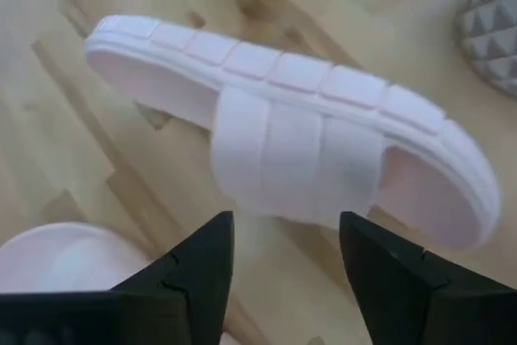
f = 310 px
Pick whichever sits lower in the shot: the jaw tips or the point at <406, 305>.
In the shot, the point at <406, 305> appears lower than the jaw tips.
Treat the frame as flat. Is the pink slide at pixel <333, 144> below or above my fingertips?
The pink slide at pixel <333, 144> appears above the fingertips in the frame.
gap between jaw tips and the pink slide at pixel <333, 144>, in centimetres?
The gap from the gripper tips to the pink slide at pixel <333, 144> is around 3.6 centimetres.
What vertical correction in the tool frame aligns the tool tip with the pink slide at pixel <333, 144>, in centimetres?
The gripper's vertical error to the pink slide at pixel <333, 144>, expressed in its own frame, is 2.2 centimetres up.
